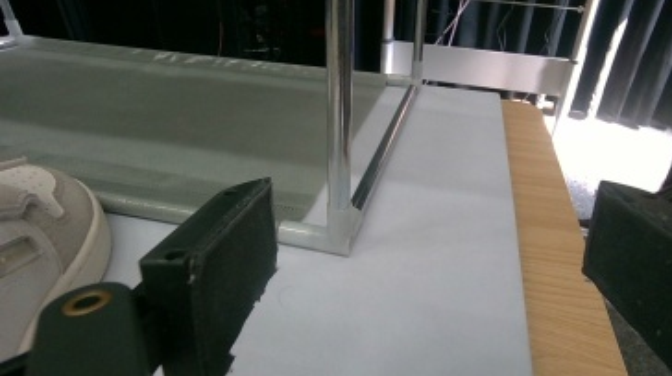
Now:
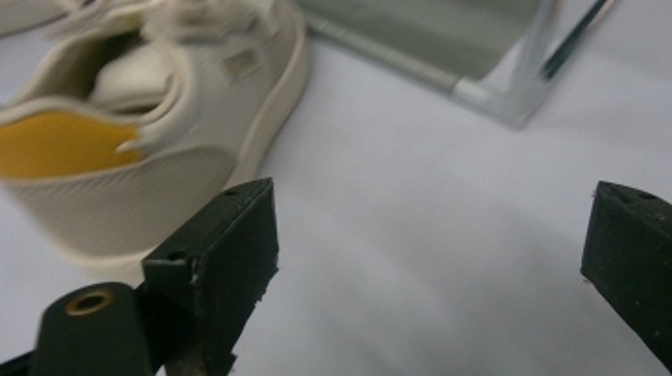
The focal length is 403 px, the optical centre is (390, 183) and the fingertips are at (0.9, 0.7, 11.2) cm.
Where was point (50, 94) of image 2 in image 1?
out of view
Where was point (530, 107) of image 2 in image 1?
[351, 233]
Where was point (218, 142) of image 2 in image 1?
out of view
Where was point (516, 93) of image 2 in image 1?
[334, 223]
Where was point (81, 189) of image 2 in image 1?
out of view
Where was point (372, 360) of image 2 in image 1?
out of view
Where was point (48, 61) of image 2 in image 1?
out of view
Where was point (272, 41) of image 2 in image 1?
[57, 223]
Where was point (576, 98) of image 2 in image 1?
[387, 220]
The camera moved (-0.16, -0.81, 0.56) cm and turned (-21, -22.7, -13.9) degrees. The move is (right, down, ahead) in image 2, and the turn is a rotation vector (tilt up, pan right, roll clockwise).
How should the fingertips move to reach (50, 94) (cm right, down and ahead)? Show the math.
In image 1: out of view, so can't triangulate
Depth ≈ 12.8 cm
Right of the camera = (x - centre x) * depth / focal length = (50 - 390) * 12.8 / 403 = -10.8 cm
Down from the camera = (y - centre y) * depth / focal length = (94 - 183) * 12.8 / 403 = -2.8 cm
From the fingertips = (right, down, depth) - fingertips = (-10.8, -2.8, 12.8) - (0.9, 0.7, 11.2) = (-11.7, -3.5, 1.6) cm
Between the fingers? no
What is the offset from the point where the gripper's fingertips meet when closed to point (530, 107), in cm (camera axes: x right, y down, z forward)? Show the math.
In image 1: (351, 233)
Lens distortion: small
Corrected for the turn = (351, 233) rotated by (21, 22.7, 13.9) degrees = (523, 91)
Shift in y = 91 - 107 = -16 px
Pixels from centre = 91 - 183 = -92 px
Depth = (focal length * move down - pixels from centre * move ahead) / shift = (403 * (-0.81) - (-92) * 0.56) / (-16) = (-326.43 - (-51.52)) / (-16) = -274.91 / (-16) = 17.2 cm
Right of the camera = (x - centre x) * depth / focal length = (530 - 390) * 17.2 / 403 = 6.0 cm
Down from the camera = (y - centre y) * depth / focal length = (107 - 183) * 17.2 / 403 = -3.2 cm
From the fingertips = (right, down, depth) - fingertips = (6.0, -3.2, 17.2) - (0.9, 0.7, 11.2) = (5.1, -3.9, 6.0) cm
Between the fingers? no
